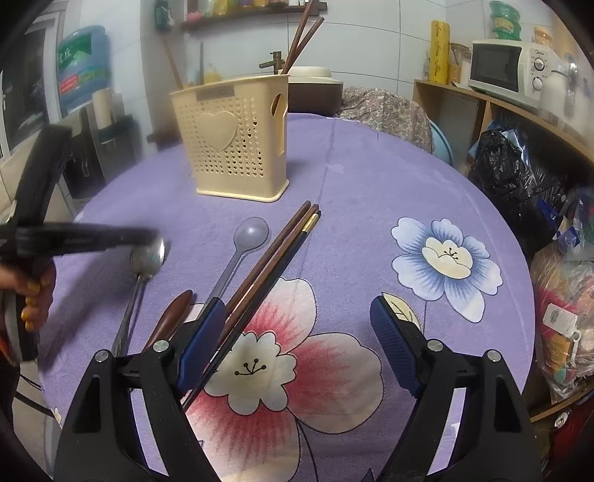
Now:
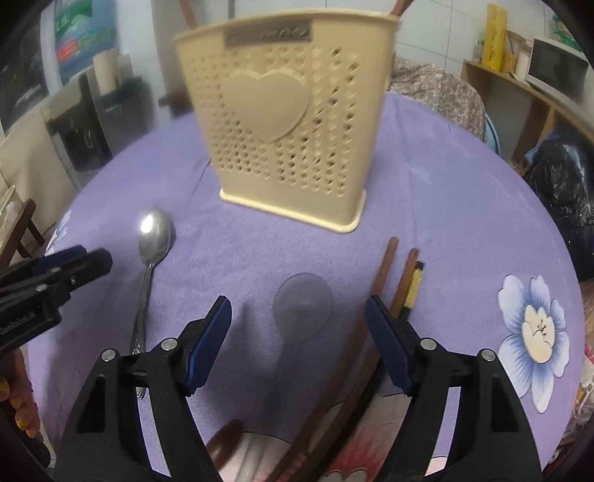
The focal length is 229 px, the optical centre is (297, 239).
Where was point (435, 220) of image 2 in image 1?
[339, 192]
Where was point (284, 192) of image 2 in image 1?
[232, 181]
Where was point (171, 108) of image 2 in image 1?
[157, 144]
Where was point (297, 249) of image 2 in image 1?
[240, 212]
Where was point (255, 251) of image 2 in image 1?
[215, 215]
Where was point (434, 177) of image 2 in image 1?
[348, 169]
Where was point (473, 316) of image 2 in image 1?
[364, 240]
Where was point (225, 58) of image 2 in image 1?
[197, 106]
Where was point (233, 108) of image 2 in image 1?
[202, 134]
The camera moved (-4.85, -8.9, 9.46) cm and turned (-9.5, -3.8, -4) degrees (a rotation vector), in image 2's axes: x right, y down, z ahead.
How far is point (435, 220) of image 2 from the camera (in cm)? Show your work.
Same point in image 1: (339, 192)
Lens distortion: too large to triangulate
Depth ~ 18.7 cm
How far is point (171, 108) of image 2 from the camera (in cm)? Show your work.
Same point in image 1: (157, 144)
Lens distortion: too large to triangulate
Depth ~ 71.1 cm
